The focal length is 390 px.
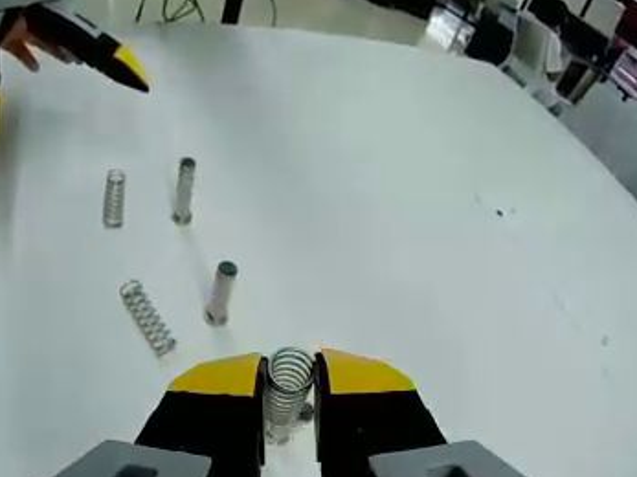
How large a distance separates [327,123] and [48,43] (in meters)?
0.332

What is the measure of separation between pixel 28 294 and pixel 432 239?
1.173 ft

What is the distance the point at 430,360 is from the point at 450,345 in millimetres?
27

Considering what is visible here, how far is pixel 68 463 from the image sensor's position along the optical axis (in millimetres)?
157

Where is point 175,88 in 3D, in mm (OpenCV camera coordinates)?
(-171, -178, 419)

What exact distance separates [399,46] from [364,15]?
11.603ft

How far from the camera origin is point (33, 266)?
0.728 ft

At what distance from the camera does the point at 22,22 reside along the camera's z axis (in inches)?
8.66

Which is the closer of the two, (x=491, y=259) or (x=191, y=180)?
(x=191, y=180)

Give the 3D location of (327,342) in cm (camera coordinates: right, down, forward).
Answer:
(0.7, 7.4, 27.2)

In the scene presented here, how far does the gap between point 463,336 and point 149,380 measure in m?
0.246

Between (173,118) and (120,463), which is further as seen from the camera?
(173,118)

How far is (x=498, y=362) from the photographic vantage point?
0.304m

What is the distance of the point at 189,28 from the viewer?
55.1 cm

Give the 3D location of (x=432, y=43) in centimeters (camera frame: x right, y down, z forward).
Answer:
(131.3, -210.7, 378.7)

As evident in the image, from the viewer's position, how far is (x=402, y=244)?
1.194ft

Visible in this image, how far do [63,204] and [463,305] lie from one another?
0.355 m

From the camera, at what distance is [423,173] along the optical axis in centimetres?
46.1

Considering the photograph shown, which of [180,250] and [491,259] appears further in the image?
[491,259]

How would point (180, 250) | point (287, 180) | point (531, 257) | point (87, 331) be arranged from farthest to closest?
1. point (531, 257)
2. point (287, 180)
3. point (180, 250)
4. point (87, 331)

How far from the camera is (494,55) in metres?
3.742

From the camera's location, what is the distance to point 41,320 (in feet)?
0.665

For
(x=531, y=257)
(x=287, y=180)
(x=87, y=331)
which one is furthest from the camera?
(x=531, y=257)
